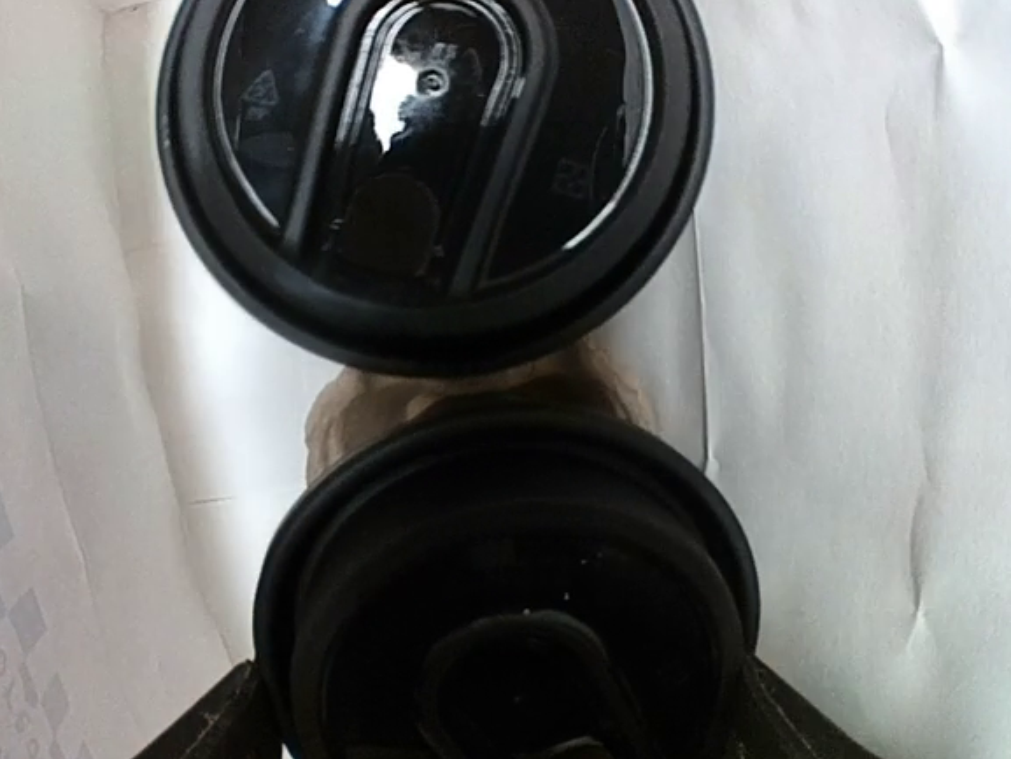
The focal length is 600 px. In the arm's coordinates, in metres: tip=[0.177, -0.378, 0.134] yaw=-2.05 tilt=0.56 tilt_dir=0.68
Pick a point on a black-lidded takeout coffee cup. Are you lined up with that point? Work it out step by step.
Black-lidded takeout coffee cup: pixel (507, 603)
Going straight down, the gripper lands at: (497, 696)
Gap right in the image ≈ 0.008 m
Gap up in the image ≈ 0.028 m
Image right, in the arm's axes = (cos(yaw), sin(yaw)) = (cos(-2.05), sin(-2.05)) = (-0.461, -0.887)
Image up, in the arm's axes = (-sin(yaw), cos(yaw)) = (0.887, -0.461)
Move = gap right × image right + gap up × image up = 0.008 × (-0.461, -0.887) + 0.028 × (0.887, -0.461) = (0.021, -0.020) m
New position = tip + move = (0.177, -0.378) + (0.021, -0.020) = (0.198, -0.398) m
Distance to move = √(0.021² + (-0.020)²) = 0.029 m
Lined up (within 0.02 m)? 0.029 ≥ 0.02, so no
